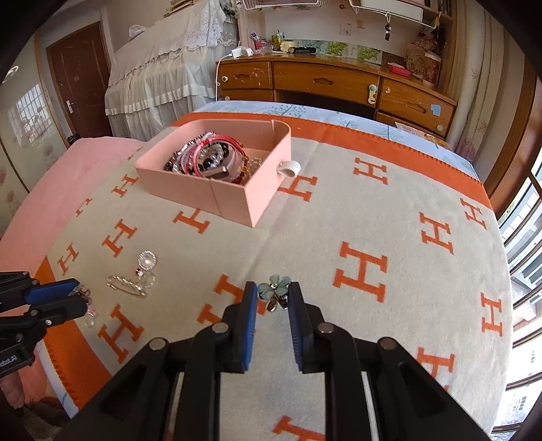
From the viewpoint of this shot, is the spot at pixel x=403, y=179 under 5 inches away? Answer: No.
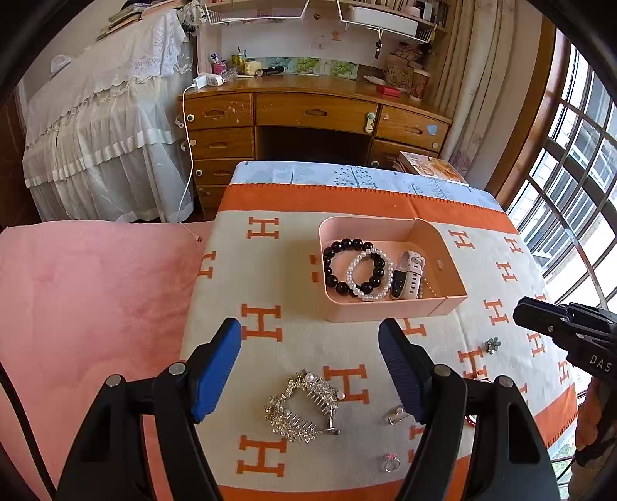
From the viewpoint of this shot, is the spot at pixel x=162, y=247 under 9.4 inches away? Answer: No.
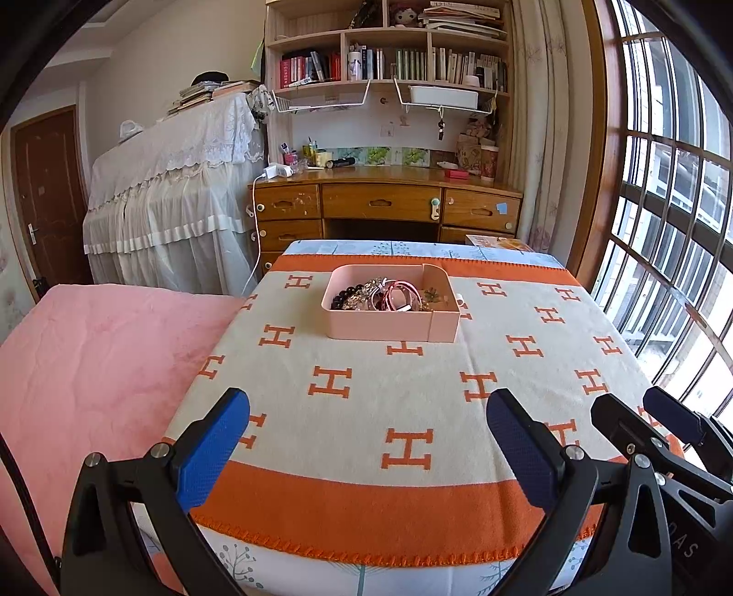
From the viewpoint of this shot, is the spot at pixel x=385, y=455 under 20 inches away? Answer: Yes.
